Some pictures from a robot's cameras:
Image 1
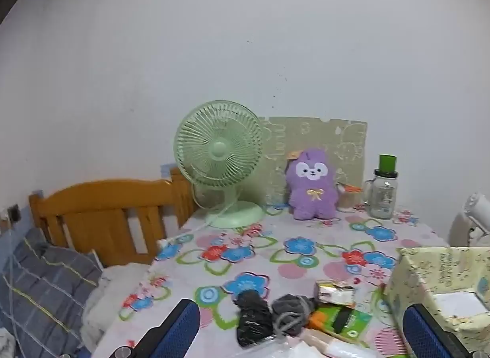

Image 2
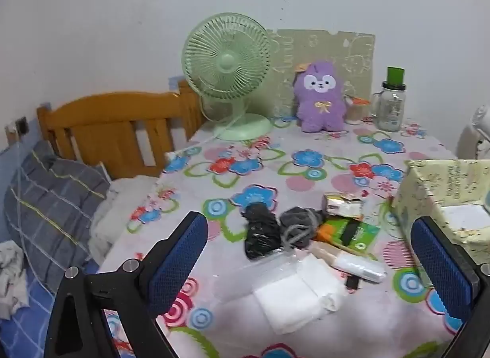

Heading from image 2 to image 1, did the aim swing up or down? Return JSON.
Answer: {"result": "up"}
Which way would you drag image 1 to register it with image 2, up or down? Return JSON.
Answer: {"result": "up"}
